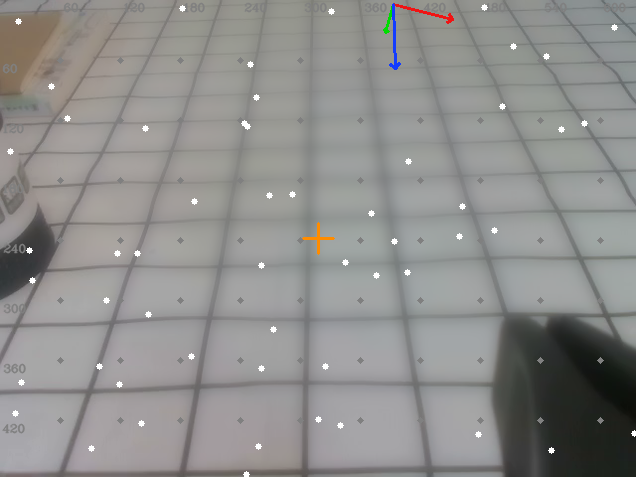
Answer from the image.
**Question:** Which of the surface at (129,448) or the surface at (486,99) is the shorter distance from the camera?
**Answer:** The surface at (129,448).

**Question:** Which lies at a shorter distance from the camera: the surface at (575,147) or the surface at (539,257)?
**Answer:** The surface at (539,257).

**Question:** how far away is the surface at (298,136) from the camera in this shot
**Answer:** 42.2cm.

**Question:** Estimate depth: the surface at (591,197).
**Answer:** 35.6cm.

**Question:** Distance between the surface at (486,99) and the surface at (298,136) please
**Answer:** 14.5cm.

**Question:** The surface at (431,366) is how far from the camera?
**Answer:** 26.9cm.

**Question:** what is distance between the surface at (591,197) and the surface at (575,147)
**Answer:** 5.5cm.

